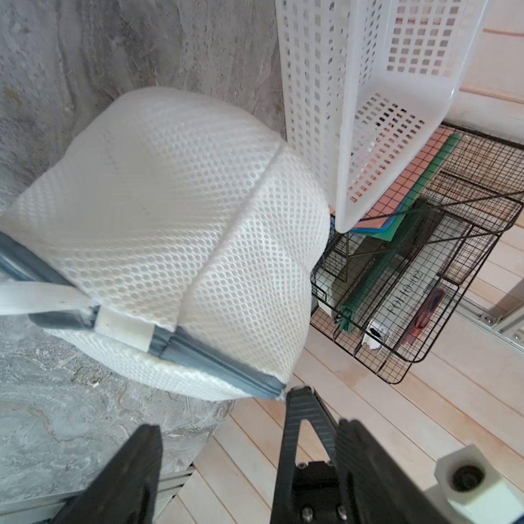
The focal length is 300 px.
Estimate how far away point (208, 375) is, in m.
0.14
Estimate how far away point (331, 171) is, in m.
0.28
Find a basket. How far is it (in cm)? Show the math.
Location: (389, 289)
Opposite edges: (341, 346), (490, 135)
Size in pixels = √((490 − 341)² + (346 − 135)²) = 258 px
Actual size ≈ 49.7 cm
Depth = focal length × actual size / size in pixels = 300 × 49.7 / 258 = 57.8 cm
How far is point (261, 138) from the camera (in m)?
0.17
